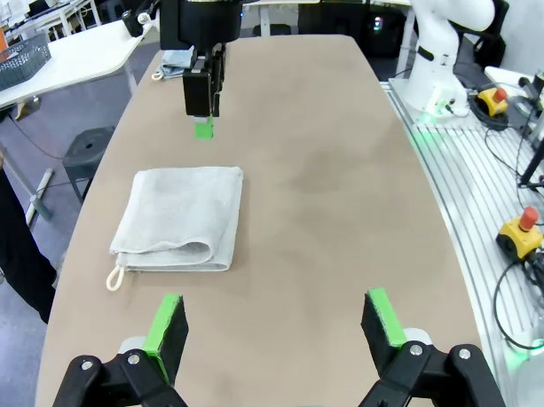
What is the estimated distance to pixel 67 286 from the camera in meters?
0.407

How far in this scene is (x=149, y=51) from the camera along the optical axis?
9.582 ft

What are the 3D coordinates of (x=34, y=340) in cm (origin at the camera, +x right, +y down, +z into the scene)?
(-117.0, 66.5, 116.6)

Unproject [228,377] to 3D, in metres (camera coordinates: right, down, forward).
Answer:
(-0.050, 0.199, 0.330)

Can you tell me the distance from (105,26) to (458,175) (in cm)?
153.1

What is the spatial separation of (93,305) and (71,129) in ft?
7.794

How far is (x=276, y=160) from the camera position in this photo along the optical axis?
0.544 metres

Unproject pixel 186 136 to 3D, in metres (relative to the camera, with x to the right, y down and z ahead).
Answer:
(-0.165, -0.131, 0.602)

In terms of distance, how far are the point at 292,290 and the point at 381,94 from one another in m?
0.496

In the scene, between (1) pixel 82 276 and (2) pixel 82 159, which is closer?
(1) pixel 82 276

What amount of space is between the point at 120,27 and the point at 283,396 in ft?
4.809

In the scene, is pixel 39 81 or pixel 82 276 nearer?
pixel 82 276

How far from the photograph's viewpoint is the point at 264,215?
47.1 centimetres

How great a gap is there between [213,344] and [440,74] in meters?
0.836

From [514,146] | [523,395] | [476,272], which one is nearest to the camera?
[523,395]

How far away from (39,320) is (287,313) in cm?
152.8

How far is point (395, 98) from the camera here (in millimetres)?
885

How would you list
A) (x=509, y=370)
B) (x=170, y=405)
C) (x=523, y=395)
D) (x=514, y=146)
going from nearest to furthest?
(x=170, y=405)
(x=523, y=395)
(x=509, y=370)
(x=514, y=146)

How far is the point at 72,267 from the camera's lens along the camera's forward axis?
0.428 m

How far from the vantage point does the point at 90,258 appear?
0.436 m

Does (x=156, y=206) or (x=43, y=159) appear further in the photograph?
(x=43, y=159)

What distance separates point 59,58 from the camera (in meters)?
1.031

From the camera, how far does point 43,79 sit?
92.1 centimetres
